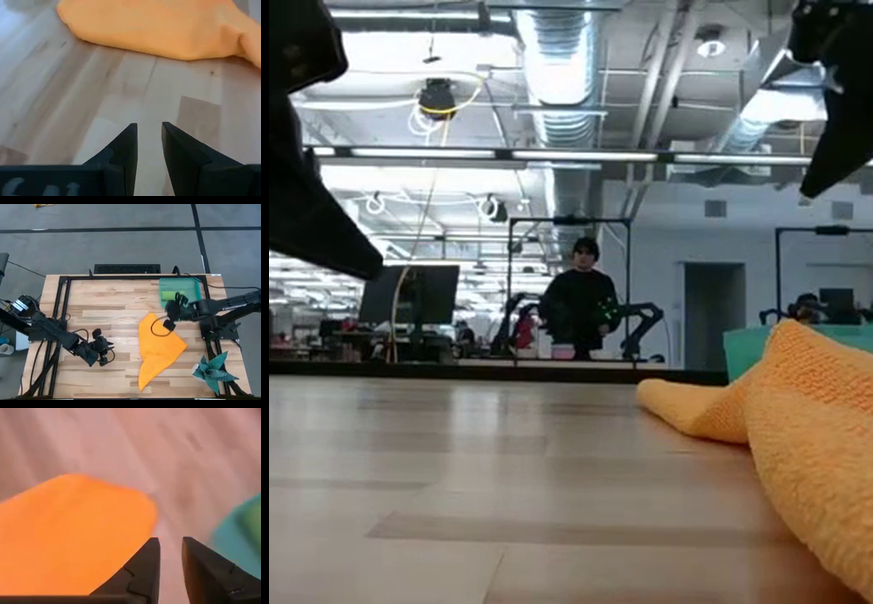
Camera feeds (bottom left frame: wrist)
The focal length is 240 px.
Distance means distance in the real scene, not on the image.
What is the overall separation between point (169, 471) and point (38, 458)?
0.165 metres

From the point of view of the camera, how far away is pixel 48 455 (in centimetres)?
29.9

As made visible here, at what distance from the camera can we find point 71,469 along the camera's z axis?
0.969 feet

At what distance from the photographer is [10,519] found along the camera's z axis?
23.3 cm

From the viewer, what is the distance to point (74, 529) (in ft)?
0.768

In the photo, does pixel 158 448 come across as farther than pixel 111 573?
Yes

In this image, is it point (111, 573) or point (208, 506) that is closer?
point (111, 573)

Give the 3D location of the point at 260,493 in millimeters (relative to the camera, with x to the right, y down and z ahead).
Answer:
(179, -17, 312)

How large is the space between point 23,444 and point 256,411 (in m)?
0.347

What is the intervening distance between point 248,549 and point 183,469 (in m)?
0.132

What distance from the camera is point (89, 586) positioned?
220mm

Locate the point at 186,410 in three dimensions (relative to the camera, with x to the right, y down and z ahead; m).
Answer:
(0.084, -0.143, 0.346)

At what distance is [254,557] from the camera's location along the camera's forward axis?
283 millimetres

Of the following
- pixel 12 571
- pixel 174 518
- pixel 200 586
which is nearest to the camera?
pixel 200 586

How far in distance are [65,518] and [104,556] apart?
0.175ft

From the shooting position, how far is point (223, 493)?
1.006 feet

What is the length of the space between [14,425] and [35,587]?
0.209 metres

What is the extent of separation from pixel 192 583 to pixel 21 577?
0.178m

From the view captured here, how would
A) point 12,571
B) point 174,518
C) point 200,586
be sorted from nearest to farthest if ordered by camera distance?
point 200,586 → point 12,571 → point 174,518

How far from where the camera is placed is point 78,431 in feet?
1.032

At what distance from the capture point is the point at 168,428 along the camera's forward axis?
332mm

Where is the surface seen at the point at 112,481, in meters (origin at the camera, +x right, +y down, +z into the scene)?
(-0.022, -0.031, 0.296)

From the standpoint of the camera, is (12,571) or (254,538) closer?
(12,571)
